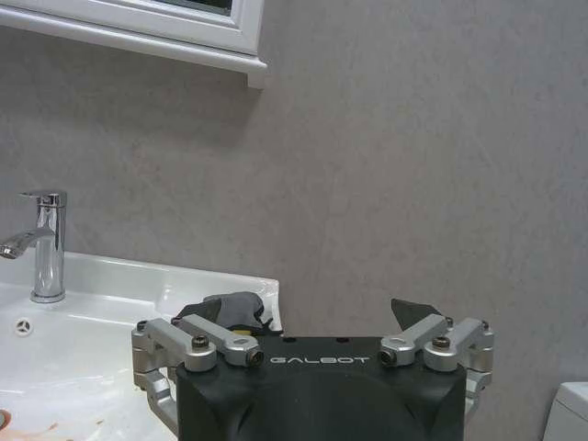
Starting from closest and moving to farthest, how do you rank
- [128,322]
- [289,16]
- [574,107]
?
[128,322]
[289,16]
[574,107]

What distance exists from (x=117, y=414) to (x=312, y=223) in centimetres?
45.4

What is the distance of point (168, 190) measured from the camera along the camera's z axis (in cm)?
67.8

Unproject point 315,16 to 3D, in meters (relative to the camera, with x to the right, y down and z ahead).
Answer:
(0.050, -0.389, 0.667)

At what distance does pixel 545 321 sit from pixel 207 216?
2.542ft

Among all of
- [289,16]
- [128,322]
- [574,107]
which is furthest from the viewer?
[574,107]

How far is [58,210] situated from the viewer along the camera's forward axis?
580 millimetres

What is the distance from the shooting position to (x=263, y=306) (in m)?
0.64

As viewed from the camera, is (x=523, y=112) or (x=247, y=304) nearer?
(x=247, y=304)

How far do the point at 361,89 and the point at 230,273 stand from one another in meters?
0.44

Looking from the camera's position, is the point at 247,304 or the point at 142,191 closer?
the point at 247,304

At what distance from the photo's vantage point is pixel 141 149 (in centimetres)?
66.3

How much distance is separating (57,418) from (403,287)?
2.097ft

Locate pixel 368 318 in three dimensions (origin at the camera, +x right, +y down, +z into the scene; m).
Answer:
(0.169, 0.203, 0.757)

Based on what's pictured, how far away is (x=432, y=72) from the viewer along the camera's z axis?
2.304 feet

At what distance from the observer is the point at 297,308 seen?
740 mm

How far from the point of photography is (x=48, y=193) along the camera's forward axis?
0.57m

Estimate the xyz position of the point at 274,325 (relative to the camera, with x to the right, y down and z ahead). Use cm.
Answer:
(-2.3, 16.2, 56.1)

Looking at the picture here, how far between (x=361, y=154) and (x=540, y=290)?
50.7 cm

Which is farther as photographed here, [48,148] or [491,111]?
[491,111]

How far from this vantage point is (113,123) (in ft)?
2.14

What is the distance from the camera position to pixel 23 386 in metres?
0.54

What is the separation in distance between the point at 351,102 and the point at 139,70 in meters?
0.40
